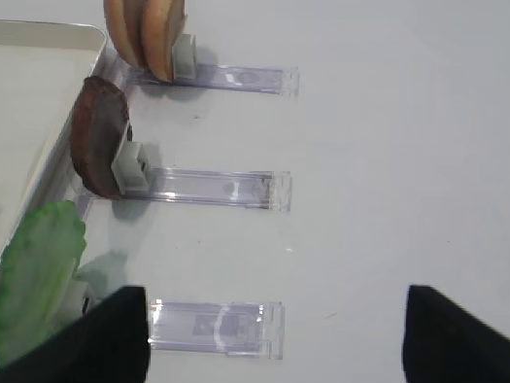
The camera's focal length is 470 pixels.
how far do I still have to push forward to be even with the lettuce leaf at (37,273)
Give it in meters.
0.129
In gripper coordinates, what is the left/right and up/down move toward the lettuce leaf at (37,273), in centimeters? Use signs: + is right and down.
[-13.1, 5.6]
